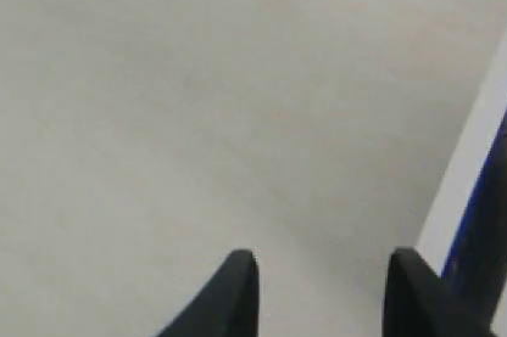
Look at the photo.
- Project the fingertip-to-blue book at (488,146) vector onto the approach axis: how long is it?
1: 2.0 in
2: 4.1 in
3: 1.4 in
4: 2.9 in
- 2
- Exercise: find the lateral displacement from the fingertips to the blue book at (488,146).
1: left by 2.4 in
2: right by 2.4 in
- 2
